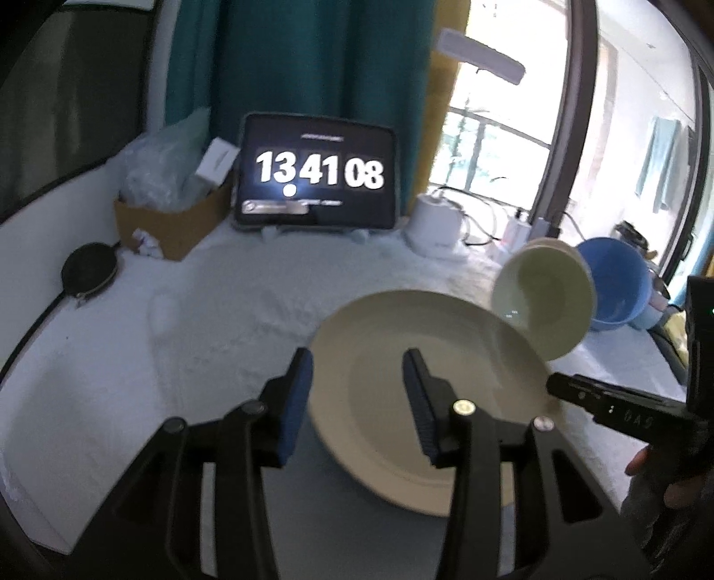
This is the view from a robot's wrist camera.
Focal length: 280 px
Of pixel (489, 174) and pixel (288, 155), which has the smaller depth?
[A] pixel (489, 174)
[B] pixel (288, 155)
[B] pixel (288, 155)
Where along the depth axis is pixel (409, 257), counting from the camera?
[A] 145 millimeters
[B] 376 millimeters
[C] 233 millimeters
[B] 376 millimeters
Measure how far pixel (548, 195) and pixel (409, 257) are from each other.
[A] 441 millimeters
[B] 260 millimeters
[A] 441 millimeters
